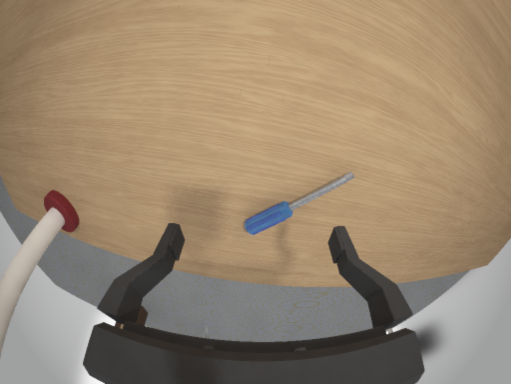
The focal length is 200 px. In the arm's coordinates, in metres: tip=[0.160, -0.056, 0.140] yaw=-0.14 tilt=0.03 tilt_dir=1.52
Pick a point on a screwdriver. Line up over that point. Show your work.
Screwdriver: at (286, 209)
Going straight down, the gripper lands at: (258, 161)
Gap right in the picture ≈ 0.032 m
Gap up in the picture ≈ -0.049 m
Picture right, in the arm's axes = (cos(yaw), sin(yaw)) = (cos(-0.14), sin(-0.14)) = (0.990, -0.140)
Picture up, in the arm's axes = (-sin(yaw), cos(yaw)) = (0.140, 0.990)
Move = gap right × picture right + gap up × picture up = 0.032 × (0.990, -0.140) + (-0.049) × (0.140, 0.990) = (0.025, -0.053) m
Goal = tip + move = (0.160, -0.056) + (0.025, -0.053) = (0.185, -0.109) m
Distance to move = √(0.025² + (-0.053)²) = 0.059 m
Lined up before moving (within 0.02 m)? 0.059 ≥ 0.02, so no
